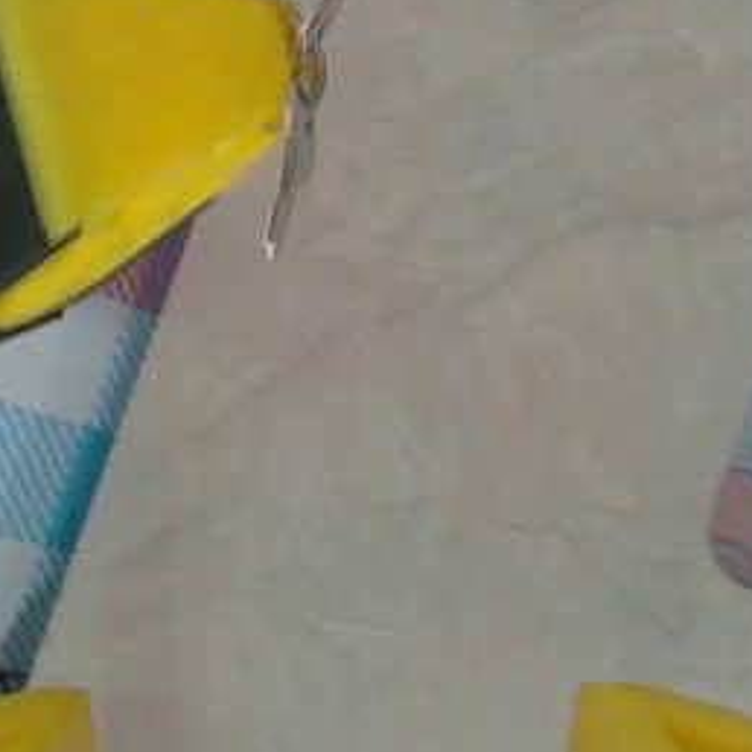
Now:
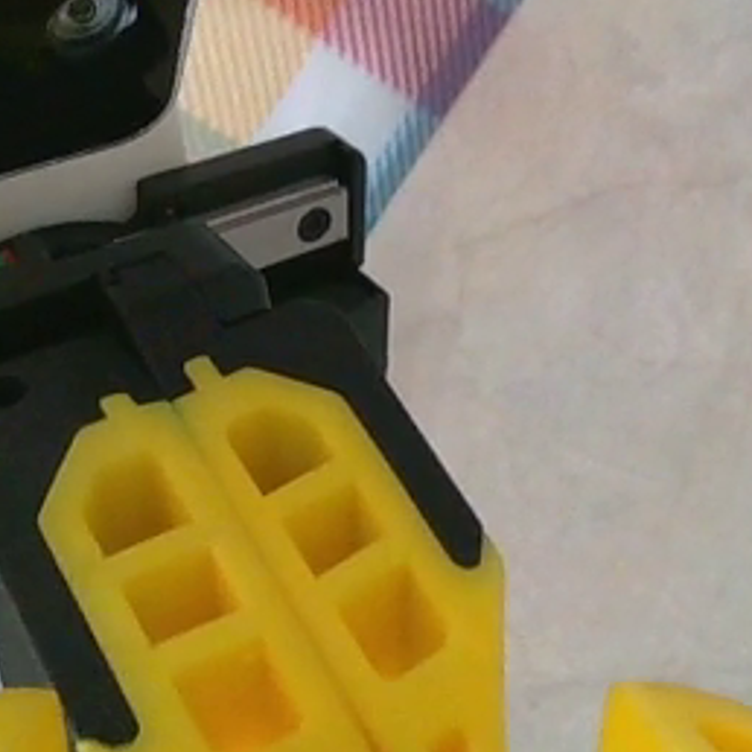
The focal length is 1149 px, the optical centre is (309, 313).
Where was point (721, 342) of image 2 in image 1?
[453, 467]
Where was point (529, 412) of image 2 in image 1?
[290, 593]
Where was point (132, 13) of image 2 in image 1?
moved
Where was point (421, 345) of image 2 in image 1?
[176, 550]
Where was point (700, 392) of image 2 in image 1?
[445, 524]
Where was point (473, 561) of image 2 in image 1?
moved
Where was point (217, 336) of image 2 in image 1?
moved
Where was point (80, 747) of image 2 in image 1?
moved
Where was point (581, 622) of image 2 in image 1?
out of view
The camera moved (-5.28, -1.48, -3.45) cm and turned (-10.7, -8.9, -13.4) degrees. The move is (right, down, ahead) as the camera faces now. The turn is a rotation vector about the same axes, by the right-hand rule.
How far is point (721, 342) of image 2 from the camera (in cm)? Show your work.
Match in image 1: (453, 467)
Lens distortion: small
Without the rotation = (453, 467) rotated by (10.7, 8.9, 13.4) degrees = (620, 305)
Parallax in x = 620 - 721 = -101 px
Pixels from centre = 620 - 309 = 311 px
Depth = (focal length * move right - pixels from centre * move ahead) / parallax = (1149 * (-5.28) - 311 * (-3.45)) / (-101) = (-6066.72 - (-1072.95)) / (-101) = -4993.77 / (-101) = 49.4 cm
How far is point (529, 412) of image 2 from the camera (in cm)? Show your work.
Match in image 1: (290, 593)
Lens distortion: small
Without the rotation = (290, 593) rotated by (10.7, 8.9, 13.4) degrees = (428, 385)
Parallax in x = 428 - 529 = -101 px
Pixels from centre = 428 - 309 = 119 px
Depth = (focal length * move right - pixels from centre * move ahead) / parallax = (1149 * (-5.28) - 119 * (-3.45)) / (-101) = (-6066.72 - (-410.55)) / (-101) = -5656.17 / (-101) = 56.0 cm
